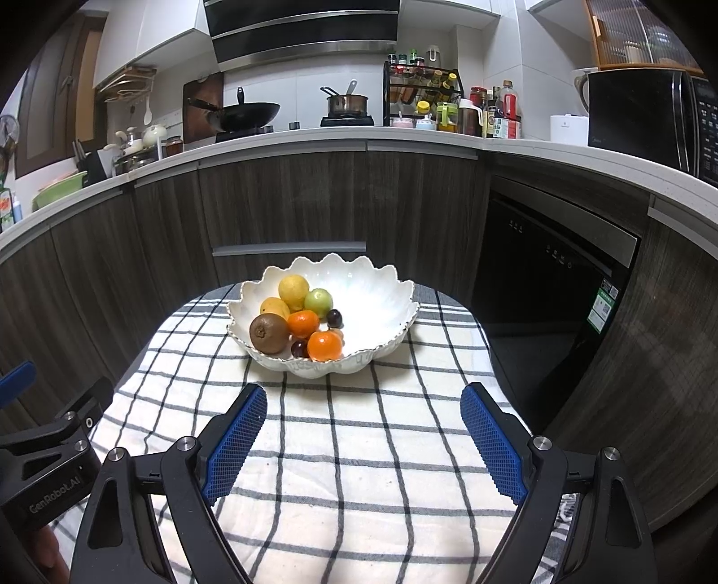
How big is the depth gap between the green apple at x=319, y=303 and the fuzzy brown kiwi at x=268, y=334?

around 8.7 cm

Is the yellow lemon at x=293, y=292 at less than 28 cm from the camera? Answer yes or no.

no

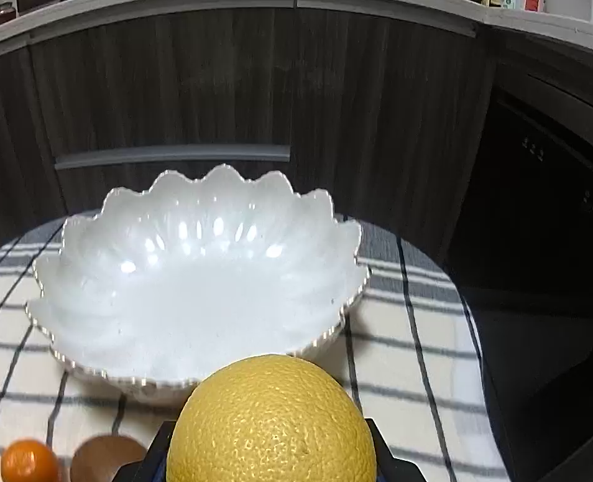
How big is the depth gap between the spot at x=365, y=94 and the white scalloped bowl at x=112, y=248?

around 38.8 cm

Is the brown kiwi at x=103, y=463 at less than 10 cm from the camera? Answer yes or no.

no

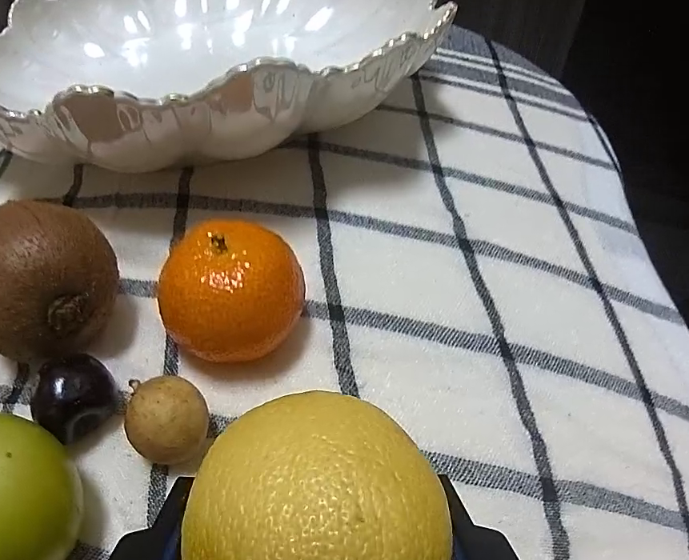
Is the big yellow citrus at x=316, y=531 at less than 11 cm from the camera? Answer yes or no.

yes

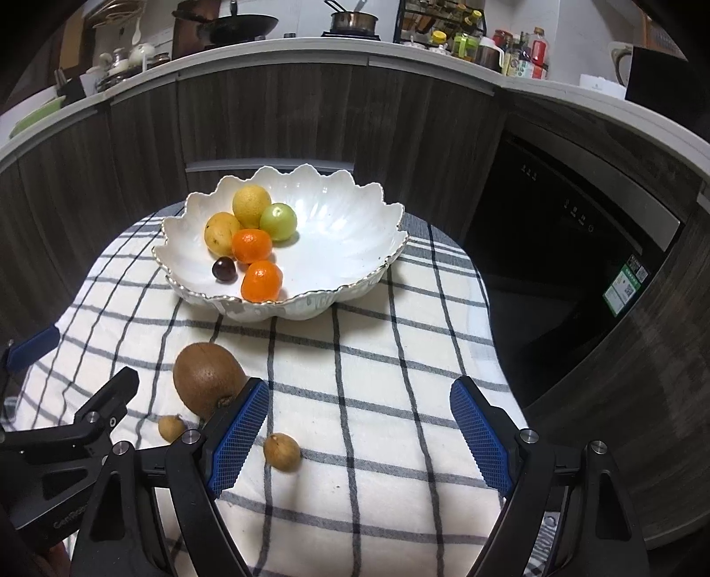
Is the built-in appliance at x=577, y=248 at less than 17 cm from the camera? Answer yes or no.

no

